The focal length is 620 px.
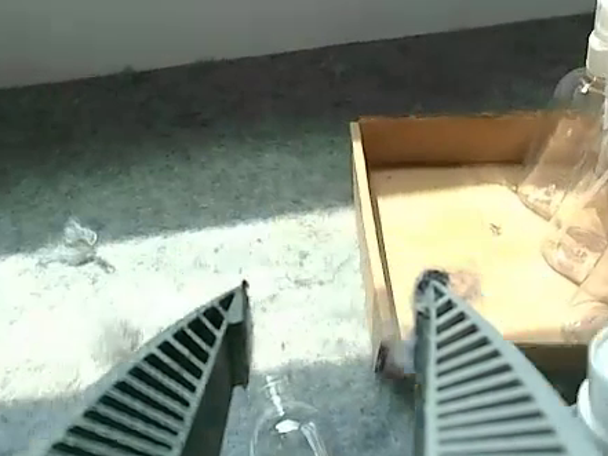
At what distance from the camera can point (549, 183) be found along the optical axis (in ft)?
1.195

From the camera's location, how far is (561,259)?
14.20 inches

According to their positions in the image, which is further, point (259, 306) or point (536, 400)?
point (259, 306)

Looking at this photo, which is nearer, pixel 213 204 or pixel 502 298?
pixel 502 298

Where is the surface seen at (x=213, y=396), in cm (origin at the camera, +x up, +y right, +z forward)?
(-2.9, -1.6, 10.8)

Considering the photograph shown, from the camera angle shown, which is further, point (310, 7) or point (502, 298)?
point (310, 7)

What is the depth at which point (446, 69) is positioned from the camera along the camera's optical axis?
473 millimetres

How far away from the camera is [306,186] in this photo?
0.400 metres

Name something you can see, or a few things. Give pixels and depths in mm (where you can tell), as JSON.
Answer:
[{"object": "box floor", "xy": [451, 236], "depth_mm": 373}, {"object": "small crumpled clear scrap", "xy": [80, 244]}]

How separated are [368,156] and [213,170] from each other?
103mm

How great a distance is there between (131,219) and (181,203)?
33mm

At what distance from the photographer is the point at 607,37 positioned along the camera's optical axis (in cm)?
28.8

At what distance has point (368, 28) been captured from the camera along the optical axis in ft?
1.602

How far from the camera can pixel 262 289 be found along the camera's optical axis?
1.155ft

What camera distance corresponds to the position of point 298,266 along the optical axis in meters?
0.362

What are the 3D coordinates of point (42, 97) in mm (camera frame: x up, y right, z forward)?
(98, -197, 456)

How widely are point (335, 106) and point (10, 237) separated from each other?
0.772 ft

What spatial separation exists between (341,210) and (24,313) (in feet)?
0.638
